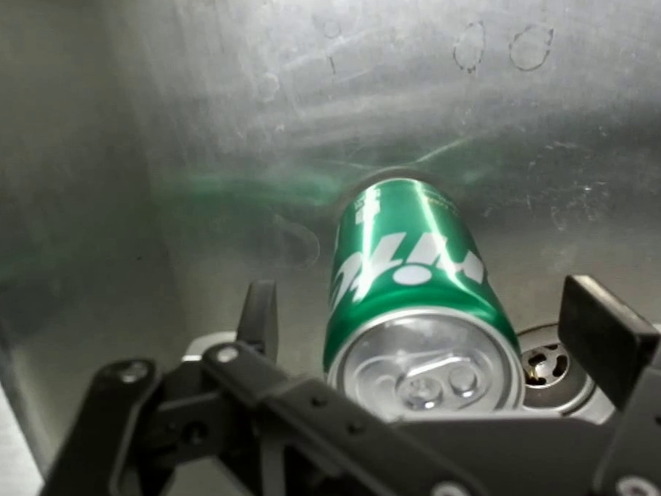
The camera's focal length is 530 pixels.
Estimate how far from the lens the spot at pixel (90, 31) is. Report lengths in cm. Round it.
20
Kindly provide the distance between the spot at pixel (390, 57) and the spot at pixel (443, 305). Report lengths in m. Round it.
0.12
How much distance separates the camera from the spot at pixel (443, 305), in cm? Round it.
14
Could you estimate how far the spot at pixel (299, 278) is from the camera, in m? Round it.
0.26
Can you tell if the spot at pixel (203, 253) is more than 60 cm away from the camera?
No
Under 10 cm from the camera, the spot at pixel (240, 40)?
No
